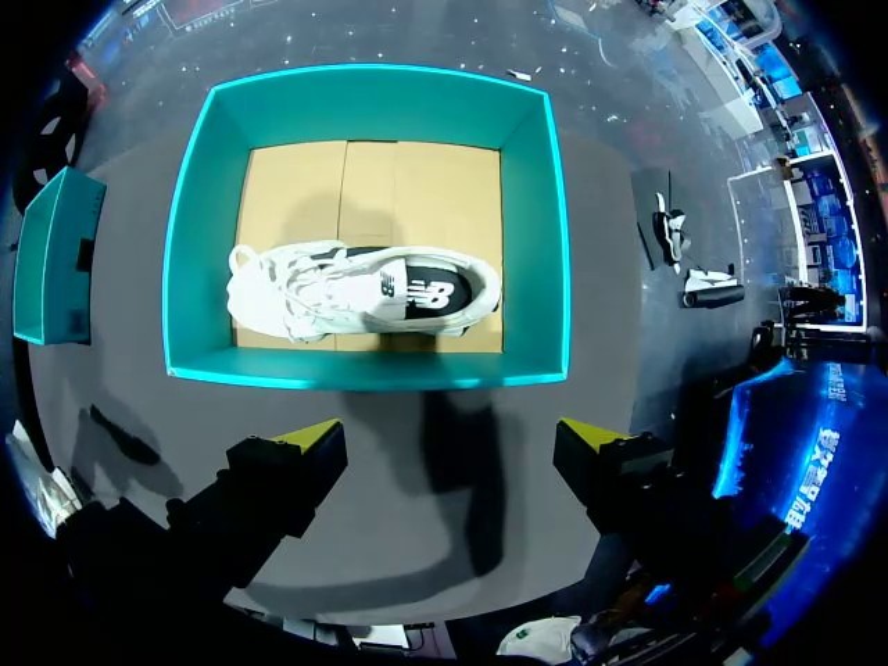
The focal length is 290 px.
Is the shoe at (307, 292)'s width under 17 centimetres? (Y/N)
Y
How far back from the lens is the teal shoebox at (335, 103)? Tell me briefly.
Estimated at 24.2 centimetres.
